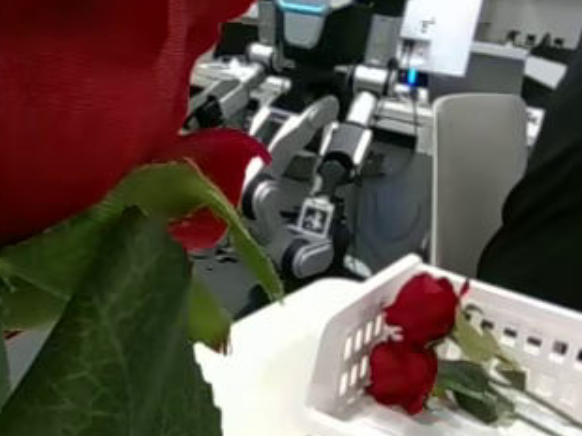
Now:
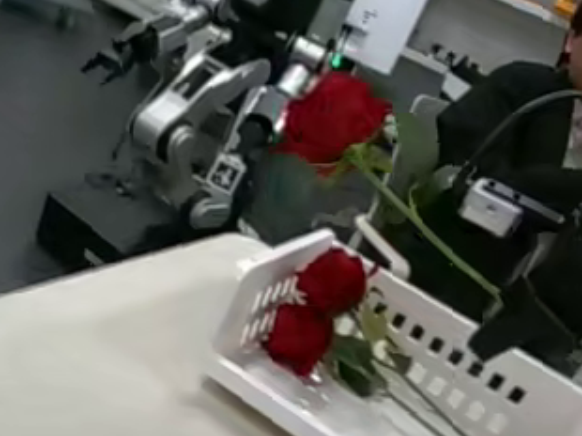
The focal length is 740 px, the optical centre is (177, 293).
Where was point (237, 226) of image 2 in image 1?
[343, 264]
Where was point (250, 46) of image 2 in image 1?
[311, 87]
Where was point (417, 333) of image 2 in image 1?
[535, 343]
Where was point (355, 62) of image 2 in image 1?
[428, 73]
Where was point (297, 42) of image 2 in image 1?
[357, 71]
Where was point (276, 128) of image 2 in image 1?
[356, 161]
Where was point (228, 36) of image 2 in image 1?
[288, 84]
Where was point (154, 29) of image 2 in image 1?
[215, 96]
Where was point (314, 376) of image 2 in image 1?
[429, 412]
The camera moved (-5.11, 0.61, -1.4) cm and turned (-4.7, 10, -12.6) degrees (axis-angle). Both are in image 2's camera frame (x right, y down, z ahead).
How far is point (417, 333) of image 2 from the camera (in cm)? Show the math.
In image 1: (535, 343)
Lens distortion: small
Corrected for the turn = (535, 343) rotated by (4.7, -10, 12.6) degrees = (375, 339)
Parallax in x = 375 − 417 = -42 px
Pixels from centre = 375 − 177 = 198 px
Depth = (focal length × move right − pixels from centre × move ahead) ÷ parallax = (740 × (-5.11) − 198 × (-1.4)) ÷ (-42) = (-3781.4 − (-277.2)) ÷ (-42) = -3504.2 ÷ (-42) = 83.4 cm
